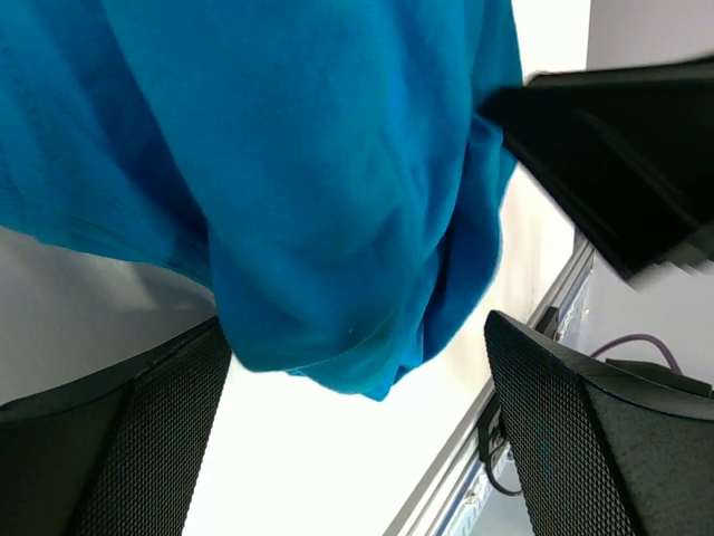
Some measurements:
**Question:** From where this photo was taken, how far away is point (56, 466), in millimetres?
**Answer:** ~65 millimetres

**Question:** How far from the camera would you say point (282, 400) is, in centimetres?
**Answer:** ~17.0 centimetres

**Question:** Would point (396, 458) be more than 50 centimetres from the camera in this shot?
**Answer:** no

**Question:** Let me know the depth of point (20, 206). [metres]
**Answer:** ~0.089 metres

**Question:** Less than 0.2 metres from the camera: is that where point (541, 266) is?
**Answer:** no

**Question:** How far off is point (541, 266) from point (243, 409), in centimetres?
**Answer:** ~38.3 centimetres

